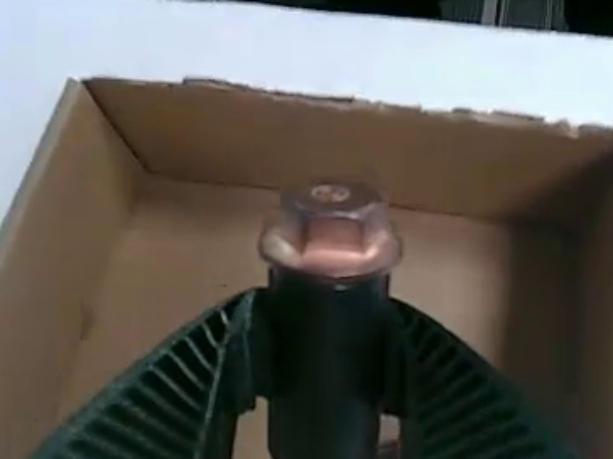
* **direct distance the black sleeve seen at (321, 383)–the copper bolt seen at (330, 233) (cm):** 2.7
* **the spot at (551, 225) depth (cm):** 22.6
* **front-most of the spot at (509, 326), the black sleeve seen at (321, 383):** black sleeve seen at (321, 383)
* **extra depth of the spot at (318, 58) over the spot at (98, 174) (cm):** 4.6
